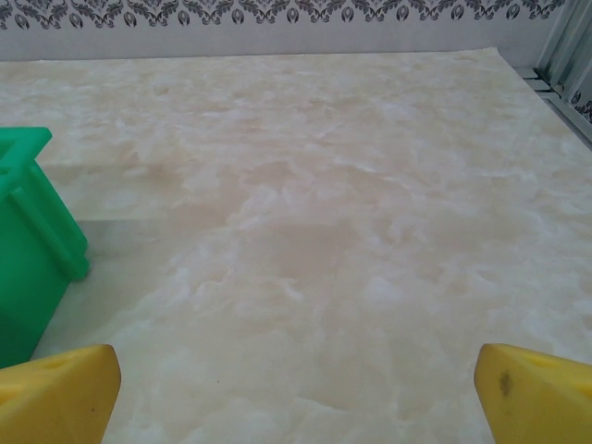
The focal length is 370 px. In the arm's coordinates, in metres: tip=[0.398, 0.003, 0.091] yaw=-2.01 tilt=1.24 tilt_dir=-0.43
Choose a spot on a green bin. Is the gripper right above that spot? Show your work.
Green bin: pixel (43, 244)
Where the gripper would land: below the picture
Gap right in the picture ≈ -0.127 m
Gap up in the picture ≈ 0.081 m
Picture right, in the arm's axes = (cos(yaw), sin(yaw)) = (cos(-2.01), sin(-2.01)) = (-0.425, -0.905)
Picture up, in the arm's axes = (-sin(yaw), cos(yaw)) = (0.905, -0.425)
Move = gap right * picture right + gap up * picture up = -0.127 * (-0.425, -0.905) + 0.081 * (0.905, -0.425) = (0.127, 0.081) m
Target = tip + move = (0.398, 0.003) + (0.127, 0.081) = (0.525, 0.084) m
Length of the move = sqrt(0.127^2 + 0.081^2) = 0.151 m
Lined up (within 0.02 m)? 0.151 >= 0.02, so no
